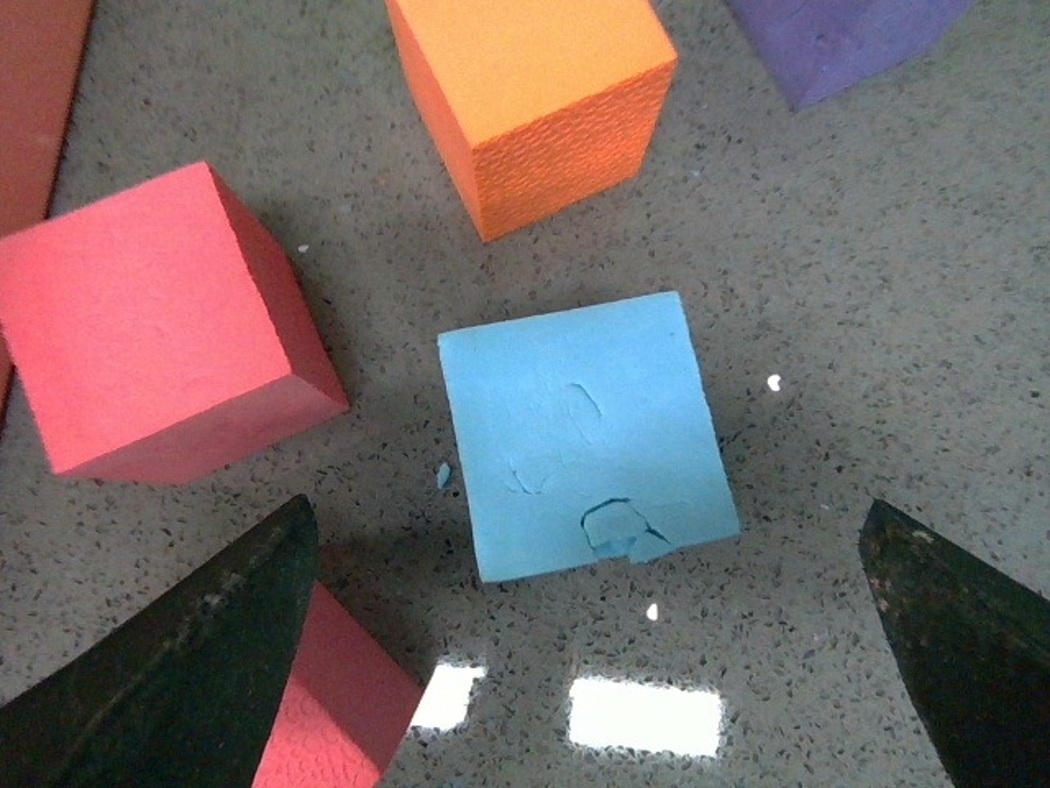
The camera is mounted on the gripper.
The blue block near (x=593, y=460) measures 6 centimeters across.
